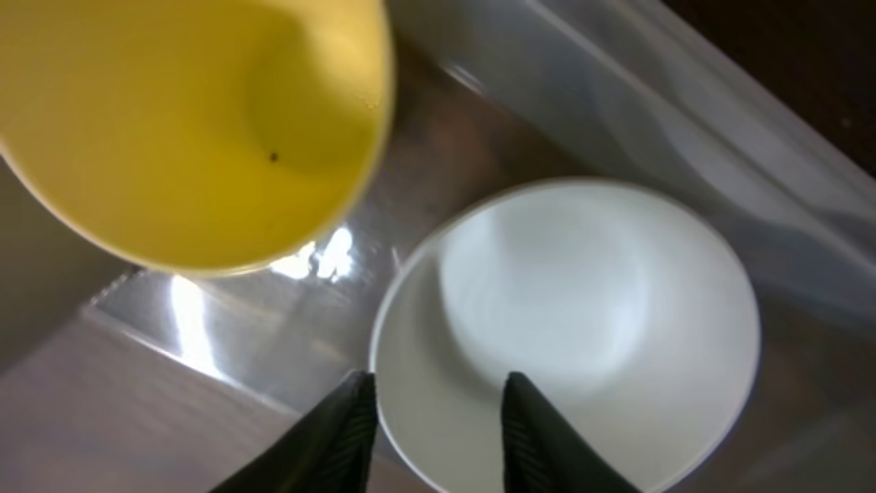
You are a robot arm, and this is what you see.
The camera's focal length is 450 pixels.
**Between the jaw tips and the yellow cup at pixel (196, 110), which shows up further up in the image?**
The yellow cup at pixel (196, 110).

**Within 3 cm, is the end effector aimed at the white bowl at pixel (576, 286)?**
No.

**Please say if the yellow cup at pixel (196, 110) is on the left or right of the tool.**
left

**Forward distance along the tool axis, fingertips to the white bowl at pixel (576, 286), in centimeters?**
9.0

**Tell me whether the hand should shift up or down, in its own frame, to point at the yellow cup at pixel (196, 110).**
up

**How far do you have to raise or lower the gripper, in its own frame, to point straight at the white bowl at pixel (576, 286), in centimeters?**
down: 2.2

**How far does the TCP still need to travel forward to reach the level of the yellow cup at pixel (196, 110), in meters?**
0.066

